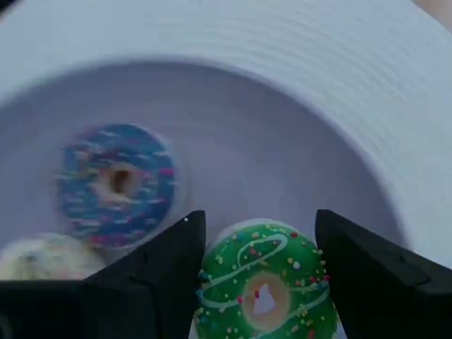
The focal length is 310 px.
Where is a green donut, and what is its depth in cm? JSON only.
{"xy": [264, 258], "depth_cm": 9.3}
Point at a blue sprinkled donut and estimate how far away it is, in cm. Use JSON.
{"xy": [117, 178], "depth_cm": 12.0}
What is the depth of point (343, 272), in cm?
8.4
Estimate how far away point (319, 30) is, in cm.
14.9
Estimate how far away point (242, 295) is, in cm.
9.0
